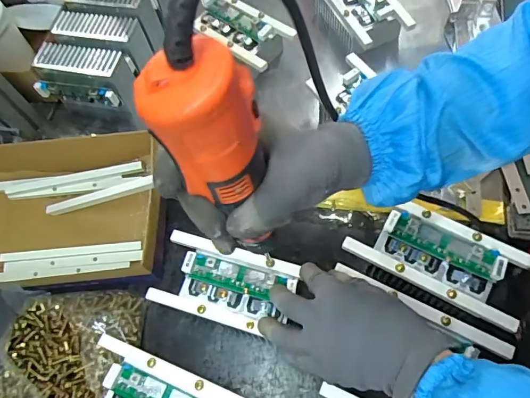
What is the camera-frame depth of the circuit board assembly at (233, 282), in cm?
45.2
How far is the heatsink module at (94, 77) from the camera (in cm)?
61.0
